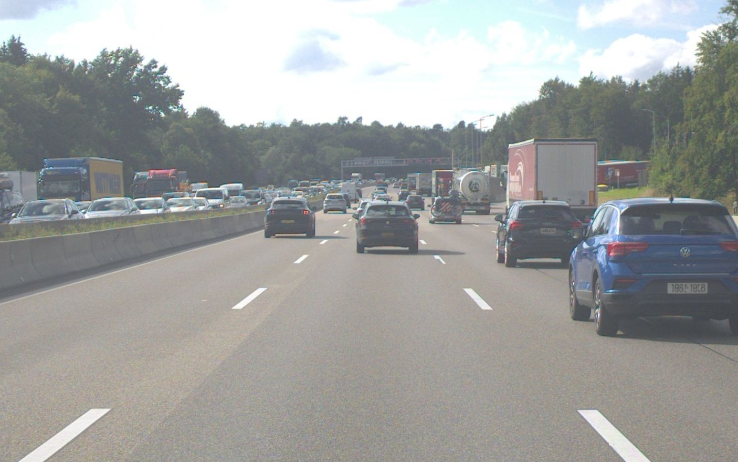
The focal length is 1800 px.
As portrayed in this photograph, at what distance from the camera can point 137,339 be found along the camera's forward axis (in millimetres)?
19397

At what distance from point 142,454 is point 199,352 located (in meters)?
7.22

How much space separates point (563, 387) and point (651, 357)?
296 cm

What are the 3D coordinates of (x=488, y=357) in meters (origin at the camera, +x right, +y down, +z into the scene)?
(1.17, 1.22, 17.56)

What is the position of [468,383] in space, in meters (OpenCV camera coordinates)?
(0.83, 1.27, 15.07)

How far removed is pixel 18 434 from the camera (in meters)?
11.7

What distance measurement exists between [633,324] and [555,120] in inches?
2085

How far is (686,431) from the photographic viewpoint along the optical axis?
11865 millimetres

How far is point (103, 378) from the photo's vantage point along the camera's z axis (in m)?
15.5

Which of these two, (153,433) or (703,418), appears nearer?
(153,433)

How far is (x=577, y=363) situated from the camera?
1683cm

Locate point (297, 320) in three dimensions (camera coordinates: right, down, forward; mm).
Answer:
(-900, 1123, 22664)

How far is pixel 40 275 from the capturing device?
31.8 m

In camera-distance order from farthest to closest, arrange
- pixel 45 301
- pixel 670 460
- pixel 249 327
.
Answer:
pixel 45 301, pixel 249 327, pixel 670 460

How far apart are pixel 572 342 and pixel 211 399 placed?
6.26 meters

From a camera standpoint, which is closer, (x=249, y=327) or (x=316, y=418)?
(x=316, y=418)

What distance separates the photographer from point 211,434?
11.8 m

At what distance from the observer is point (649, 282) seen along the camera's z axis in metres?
18.2

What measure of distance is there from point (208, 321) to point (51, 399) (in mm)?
8799

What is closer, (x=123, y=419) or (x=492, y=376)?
(x=123, y=419)

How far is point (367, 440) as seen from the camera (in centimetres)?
1169

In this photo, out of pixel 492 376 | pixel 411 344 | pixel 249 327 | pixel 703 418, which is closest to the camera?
pixel 703 418

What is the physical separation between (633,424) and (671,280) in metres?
6.10
